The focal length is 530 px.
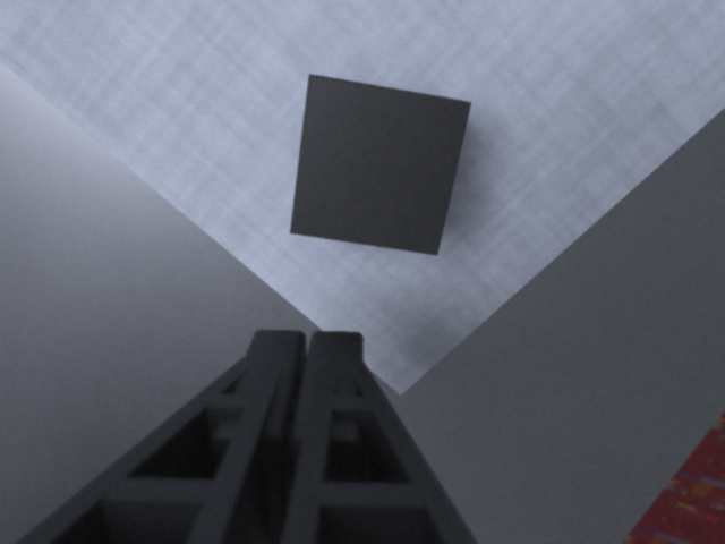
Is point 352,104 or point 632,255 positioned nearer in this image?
point 352,104

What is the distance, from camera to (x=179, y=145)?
5.52 inches

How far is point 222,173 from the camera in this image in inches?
5.63

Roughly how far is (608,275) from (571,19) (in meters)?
0.072

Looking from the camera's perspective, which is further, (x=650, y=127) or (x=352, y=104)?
(x=650, y=127)

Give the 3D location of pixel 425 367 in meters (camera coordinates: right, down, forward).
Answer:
(0.019, 0.030, 0.164)

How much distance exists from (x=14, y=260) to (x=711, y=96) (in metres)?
0.196

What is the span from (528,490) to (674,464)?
0.165 ft

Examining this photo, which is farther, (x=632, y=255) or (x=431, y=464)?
(x=431, y=464)

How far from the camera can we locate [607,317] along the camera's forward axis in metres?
0.162

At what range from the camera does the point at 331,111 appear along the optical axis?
106mm

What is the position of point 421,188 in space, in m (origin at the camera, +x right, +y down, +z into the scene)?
(0.013, -0.018, 0.112)

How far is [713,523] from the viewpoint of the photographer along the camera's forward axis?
110.1cm

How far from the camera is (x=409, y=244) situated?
0.116 metres

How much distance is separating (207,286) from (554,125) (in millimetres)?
107

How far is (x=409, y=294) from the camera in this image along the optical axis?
156 mm

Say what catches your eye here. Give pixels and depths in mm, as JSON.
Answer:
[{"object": "block", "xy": [376, 164], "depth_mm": 110}]

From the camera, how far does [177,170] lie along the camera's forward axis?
0.467 ft
